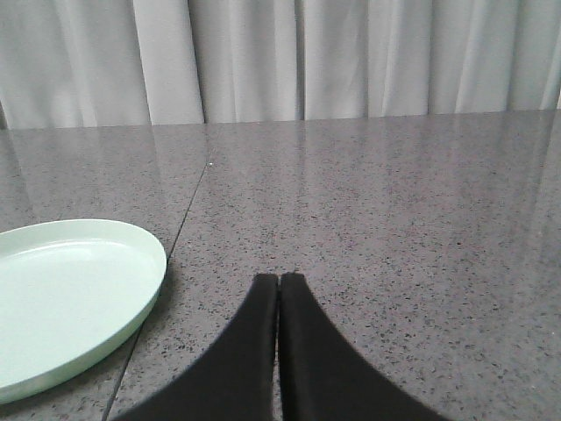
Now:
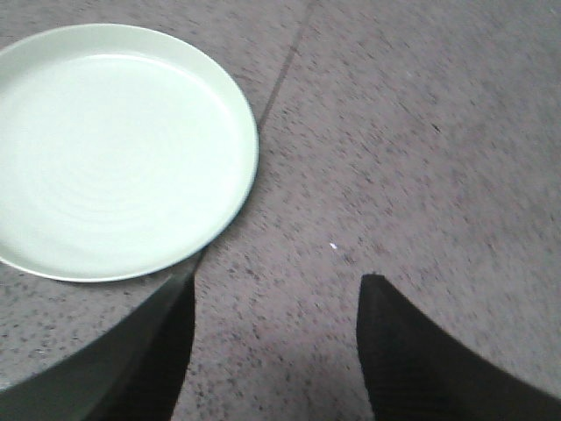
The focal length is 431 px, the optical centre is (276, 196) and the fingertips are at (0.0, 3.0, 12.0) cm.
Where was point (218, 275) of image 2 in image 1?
[151, 360]
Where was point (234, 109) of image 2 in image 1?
[149, 252]
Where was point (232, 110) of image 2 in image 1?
[148, 253]
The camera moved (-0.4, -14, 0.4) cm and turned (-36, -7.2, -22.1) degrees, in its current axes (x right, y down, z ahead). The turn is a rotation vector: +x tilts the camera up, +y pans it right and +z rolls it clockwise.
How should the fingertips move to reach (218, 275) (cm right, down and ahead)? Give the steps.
Match in image 1: (151, 360)
Lens distortion: small
Corrected for the turn = (151, 360) rotated by (36, 7.2, 22.1) degrees = (211, 37)
Shift in y = 37 − 275 = -238 px
Pixels from centre = 37 − 196 = -159 px
Depth = (focal length × move down − pixels from centre × move ahead) / shift = (431 × (-14) − (-159) × 0.4) / (-238) = (-6034 − (-63.6)) / (-238) = -5970.4 / (-238) = 25.1 cm
Right of the camera = (x − centre x) × depth / focal length = (218 − 276) × 25.1 / 431 = -3.4 cm
Down from the camera = (y − centre y) × depth / focal length = (275 − 196) × 25.1 / 431 = 4.6 cm
Offset = (right, down, depth) − fingertips = (-3.4, 4.6, 25.1) − (0.0, 3.0, 12.0) = (-3.4, 1.6, 13.1) cm
Between the fingers? no
